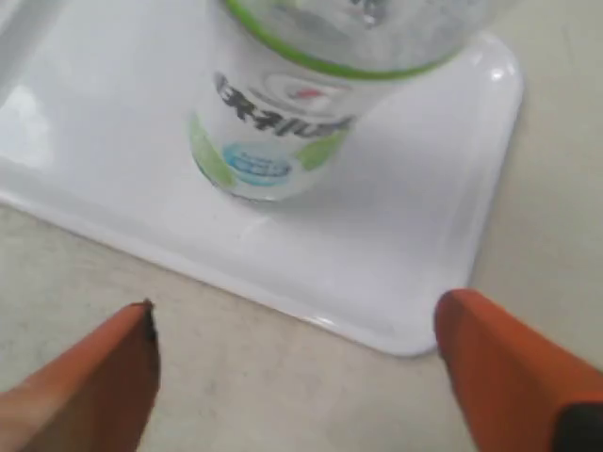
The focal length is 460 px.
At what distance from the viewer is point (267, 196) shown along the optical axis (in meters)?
0.228

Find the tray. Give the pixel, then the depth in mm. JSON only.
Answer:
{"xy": [415, 207], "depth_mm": 264}

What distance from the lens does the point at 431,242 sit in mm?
260

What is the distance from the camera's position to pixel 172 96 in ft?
0.818

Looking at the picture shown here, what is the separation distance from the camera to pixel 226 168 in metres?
0.209

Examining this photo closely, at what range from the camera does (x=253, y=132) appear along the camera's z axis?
0.548 ft

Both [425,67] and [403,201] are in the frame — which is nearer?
[425,67]

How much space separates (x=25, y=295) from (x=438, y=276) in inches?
8.07

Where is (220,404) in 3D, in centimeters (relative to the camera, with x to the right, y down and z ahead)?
(-3.7, 9.3, 22.0)

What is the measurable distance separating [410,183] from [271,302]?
105mm

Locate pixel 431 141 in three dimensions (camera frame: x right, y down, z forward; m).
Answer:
(0.078, -0.038, 0.277)

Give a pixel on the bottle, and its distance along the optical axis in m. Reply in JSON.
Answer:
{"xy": [293, 112], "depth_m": 0.146}

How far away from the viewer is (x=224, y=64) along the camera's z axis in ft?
0.475

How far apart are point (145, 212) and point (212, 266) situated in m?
0.043

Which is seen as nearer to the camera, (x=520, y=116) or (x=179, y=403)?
(x=179, y=403)

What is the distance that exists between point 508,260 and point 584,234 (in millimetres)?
57

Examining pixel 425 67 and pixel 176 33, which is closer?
pixel 425 67

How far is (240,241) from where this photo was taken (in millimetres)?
238

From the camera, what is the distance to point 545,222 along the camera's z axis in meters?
0.282
